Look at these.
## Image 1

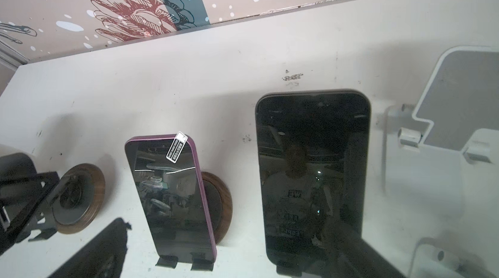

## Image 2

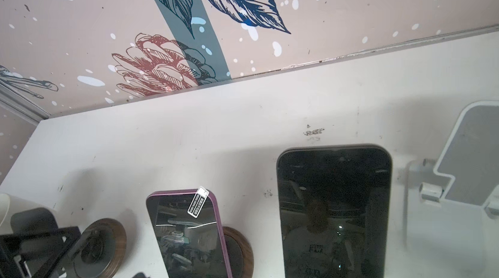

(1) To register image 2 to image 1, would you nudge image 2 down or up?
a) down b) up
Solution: b
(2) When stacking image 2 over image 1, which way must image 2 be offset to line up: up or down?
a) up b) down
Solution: a
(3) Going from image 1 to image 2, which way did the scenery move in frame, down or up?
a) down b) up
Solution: a
